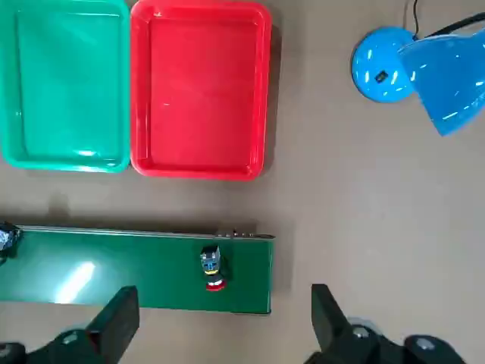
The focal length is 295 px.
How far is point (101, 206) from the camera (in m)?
0.63
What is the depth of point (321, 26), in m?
0.56
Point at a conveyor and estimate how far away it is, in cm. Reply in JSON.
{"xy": [135, 269], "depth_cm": 57.2}
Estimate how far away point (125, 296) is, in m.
0.13
